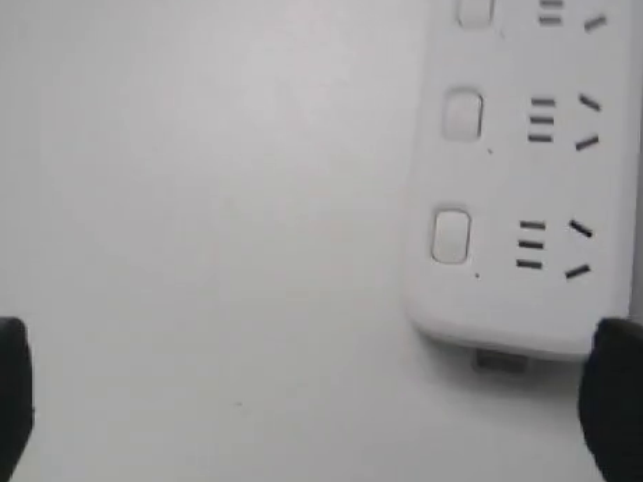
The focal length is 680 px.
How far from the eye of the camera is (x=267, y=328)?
277mm

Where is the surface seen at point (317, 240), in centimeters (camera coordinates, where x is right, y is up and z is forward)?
(-0.2, 0.0, 27.6)

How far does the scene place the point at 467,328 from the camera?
21.8cm

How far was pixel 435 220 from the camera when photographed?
226 millimetres

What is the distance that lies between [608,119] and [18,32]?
278 millimetres

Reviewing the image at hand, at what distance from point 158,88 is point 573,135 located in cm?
18.4

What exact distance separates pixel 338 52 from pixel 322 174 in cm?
5.4

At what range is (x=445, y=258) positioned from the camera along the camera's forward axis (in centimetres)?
22.4

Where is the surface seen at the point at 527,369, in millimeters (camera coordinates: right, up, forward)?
(73, -46, 249)

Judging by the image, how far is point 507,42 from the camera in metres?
0.23

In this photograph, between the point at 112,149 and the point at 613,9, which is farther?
the point at 112,149

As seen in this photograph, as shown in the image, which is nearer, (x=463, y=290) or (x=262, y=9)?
(x=463, y=290)

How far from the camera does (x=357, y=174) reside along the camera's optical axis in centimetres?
27.3

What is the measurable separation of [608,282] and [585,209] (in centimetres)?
2.3

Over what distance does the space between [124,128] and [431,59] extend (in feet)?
0.49

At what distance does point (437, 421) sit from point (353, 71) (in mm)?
141

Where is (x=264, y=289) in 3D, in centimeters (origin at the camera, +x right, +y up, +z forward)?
(-2.3, -2.0, 28.0)

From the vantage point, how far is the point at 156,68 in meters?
0.31

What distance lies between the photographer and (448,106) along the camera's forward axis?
22.9 cm

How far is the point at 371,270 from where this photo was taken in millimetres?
267
